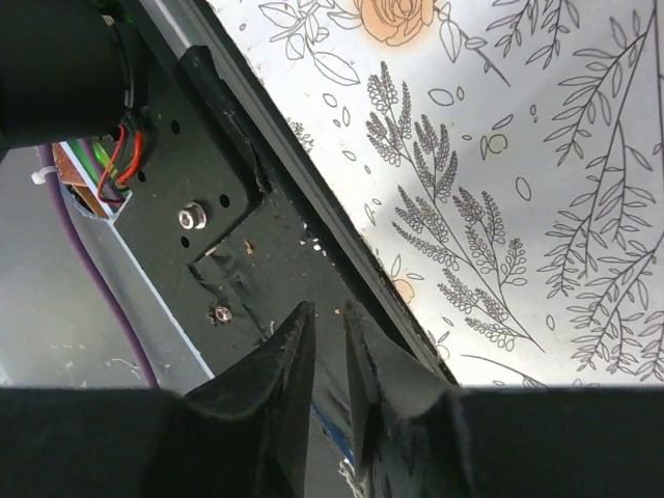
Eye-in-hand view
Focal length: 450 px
Of the surface at (50, 370) and the surface at (339, 174), the shallower in depth is the surface at (339, 174).
The range from the camera to the surface at (249, 276) is 22.0 cm.
Measured from the camera, the surface at (361, 76) is 15.7 cm away.
Measured in 3D, the distance from the surface at (50, 370) to the surface at (249, 276) is 30.0 cm.
Between the surface at (339, 174) and the surface at (21, 199), the distance is 27.1 cm.
The z-distance from the camera to the surface at (488, 255) is 15.6 cm.
